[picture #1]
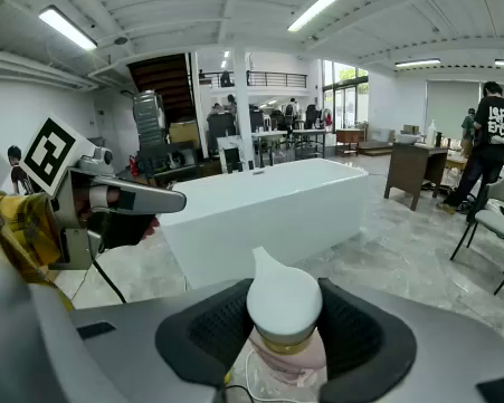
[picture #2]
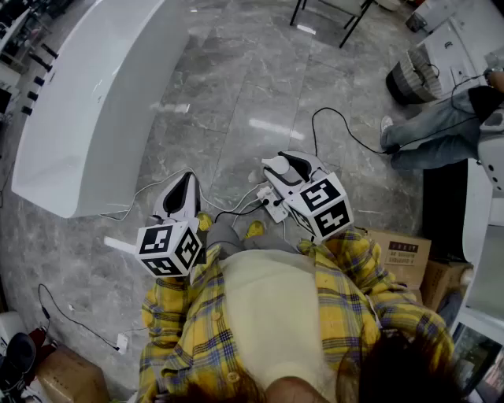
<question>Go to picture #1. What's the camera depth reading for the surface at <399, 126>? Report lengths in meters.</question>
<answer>Depth: 4.06 meters.</answer>
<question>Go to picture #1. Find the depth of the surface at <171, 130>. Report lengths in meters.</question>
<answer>Roughly 3.13 meters.</answer>
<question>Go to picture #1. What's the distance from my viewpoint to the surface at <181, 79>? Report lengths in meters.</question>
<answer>Maybe 3.47 meters.</answer>
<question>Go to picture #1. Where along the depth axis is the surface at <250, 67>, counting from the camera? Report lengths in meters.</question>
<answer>I'd say 6.94 meters.</answer>
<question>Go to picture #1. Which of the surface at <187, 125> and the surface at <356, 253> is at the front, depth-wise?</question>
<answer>The surface at <356, 253> is nearer the lens.</answer>
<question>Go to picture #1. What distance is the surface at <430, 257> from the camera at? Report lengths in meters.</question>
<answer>It's 0.82 meters away.</answer>
